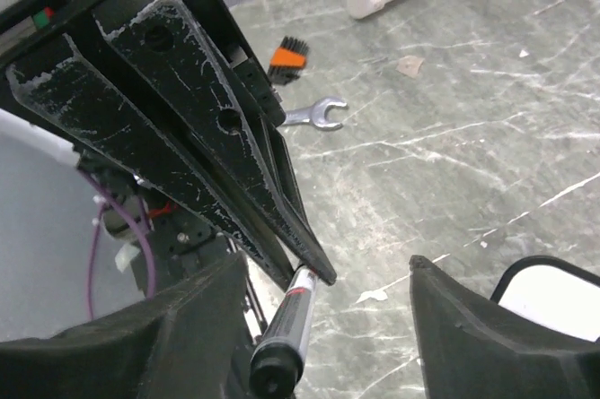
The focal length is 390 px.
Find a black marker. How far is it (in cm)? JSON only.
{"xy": [277, 365], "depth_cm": 8.0}
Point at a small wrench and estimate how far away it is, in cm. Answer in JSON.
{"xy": [306, 116], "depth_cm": 51.7}
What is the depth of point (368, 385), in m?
0.401
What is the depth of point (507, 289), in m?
0.250
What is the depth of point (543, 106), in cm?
46.6
